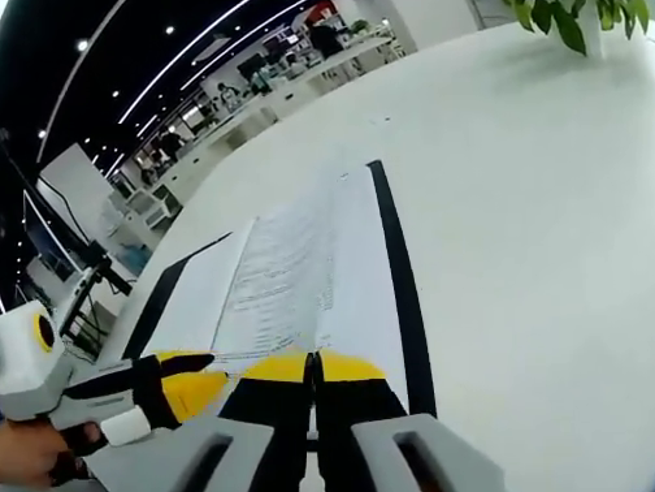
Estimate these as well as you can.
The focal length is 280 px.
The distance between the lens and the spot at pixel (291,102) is 7 ft.
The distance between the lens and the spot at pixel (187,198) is 9 ft.
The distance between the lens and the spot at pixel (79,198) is 10 ft.
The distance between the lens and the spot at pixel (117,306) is 5 ft.
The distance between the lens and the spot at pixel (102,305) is 5 ft.
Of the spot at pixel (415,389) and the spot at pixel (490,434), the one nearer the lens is the spot at pixel (490,434).
